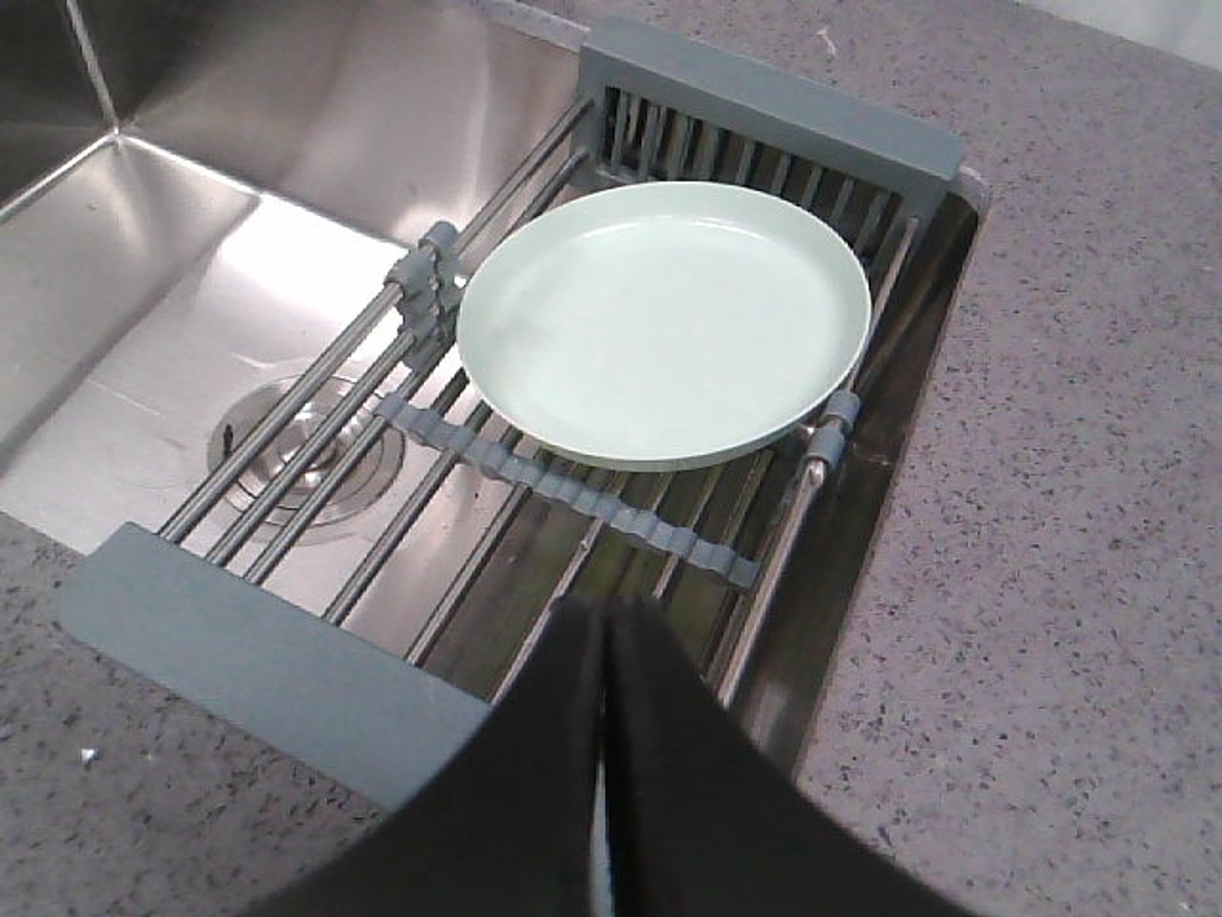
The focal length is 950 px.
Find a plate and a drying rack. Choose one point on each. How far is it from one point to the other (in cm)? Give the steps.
Plate: at (655, 325), depth ≈ 43.2 cm
Drying rack: at (669, 109), depth ≈ 48.1 cm
Difference across the image ≈ 11.5 cm
Depth difference = 48.1 - 43.2 = 4.9 cm
Straight-line distance = sqrt(difference across the image^2 + depth difference^2) = sqrt(11.5^2 + 4.9^2) = 12.5 cm
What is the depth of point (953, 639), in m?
0.29
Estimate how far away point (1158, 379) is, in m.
0.37
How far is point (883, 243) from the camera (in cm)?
46.8
